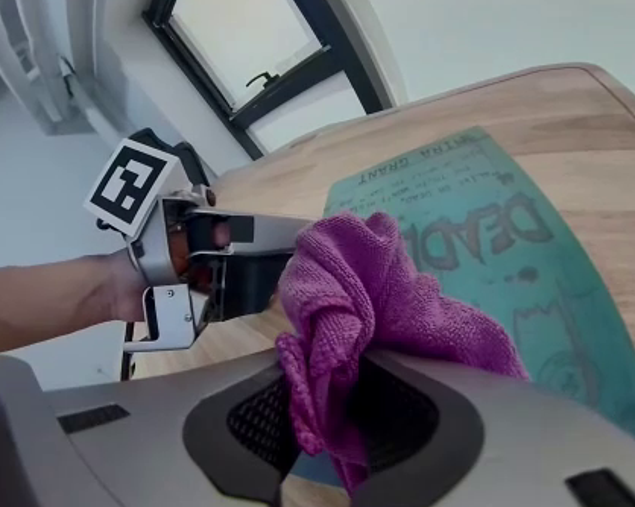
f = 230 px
[request] Please report the distance between the lens and the spot at [164, 313]. Report lengths in cm. Answer in a sentence.
[reply] The distance from the camera to the spot at [164, 313] is 15.5 cm.
[request] Any printed cover in view? Write 1 for yes and 0 for no.
[reply] 1
[request] In terms of distance to the camera, which is greater: the spot at [462, 287] or the spot at [259, 62]? Answer in a sentence.
[reply] As for the spot at [462, 287] and the spot at [259, 62], the farther away is the spot at [259, 62].
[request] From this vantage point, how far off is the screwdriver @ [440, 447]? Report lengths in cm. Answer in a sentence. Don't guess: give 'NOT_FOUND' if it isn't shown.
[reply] NOT_FOUND
[request] Looking at this photo, what's the depth of the cloth @ [356, 290]? Report lengths in cm. Answer in a sentence. Don't guess: give 'NOT_FOUND' if it isn't shown.
[reply] In this image, the depth of the cloth @ [356, 290] is roughly 9.3 cm.
